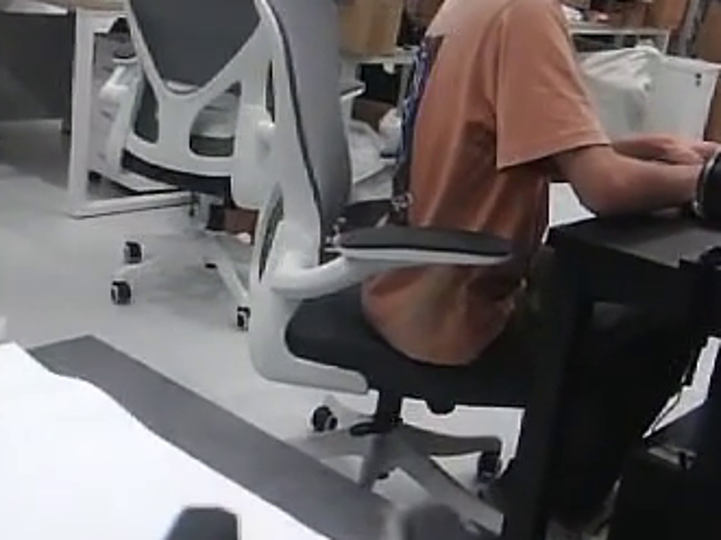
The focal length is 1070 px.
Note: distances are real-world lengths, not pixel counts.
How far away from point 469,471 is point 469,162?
0.749m

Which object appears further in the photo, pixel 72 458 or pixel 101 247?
pixel 101 247

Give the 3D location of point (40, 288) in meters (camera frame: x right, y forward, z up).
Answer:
(-0.892, 2.948, -0.052)

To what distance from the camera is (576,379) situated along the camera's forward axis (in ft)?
4.895

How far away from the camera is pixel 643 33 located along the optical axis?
221.11 inches

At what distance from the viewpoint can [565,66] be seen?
152.6cm

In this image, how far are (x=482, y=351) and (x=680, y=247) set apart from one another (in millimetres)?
416

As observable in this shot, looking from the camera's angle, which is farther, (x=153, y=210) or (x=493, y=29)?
(x=153, y=210)

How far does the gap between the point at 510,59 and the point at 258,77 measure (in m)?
1.216

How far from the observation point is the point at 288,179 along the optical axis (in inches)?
67.74

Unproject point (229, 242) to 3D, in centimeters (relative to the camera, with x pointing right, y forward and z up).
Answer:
(-41.6, 338.4, 8.7)

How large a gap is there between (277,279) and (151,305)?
126.0 cm

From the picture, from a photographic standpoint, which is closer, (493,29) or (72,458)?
(72,458)

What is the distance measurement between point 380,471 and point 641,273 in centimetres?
83.3

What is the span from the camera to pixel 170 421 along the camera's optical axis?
0.751m

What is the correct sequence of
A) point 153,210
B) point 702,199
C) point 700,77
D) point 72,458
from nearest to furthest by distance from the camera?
point 72,458, point 702,199, point 153,210, point 700,77

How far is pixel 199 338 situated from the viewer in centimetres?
276.3

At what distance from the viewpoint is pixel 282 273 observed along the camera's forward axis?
5.763 ft

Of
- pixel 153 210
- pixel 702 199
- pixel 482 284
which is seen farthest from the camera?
pixel 153 210

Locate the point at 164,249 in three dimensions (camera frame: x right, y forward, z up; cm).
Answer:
(-63.2, 341.7, 6.7)

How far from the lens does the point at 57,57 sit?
4.297 m

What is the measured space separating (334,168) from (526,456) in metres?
0.579

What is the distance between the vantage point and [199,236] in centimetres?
355.0
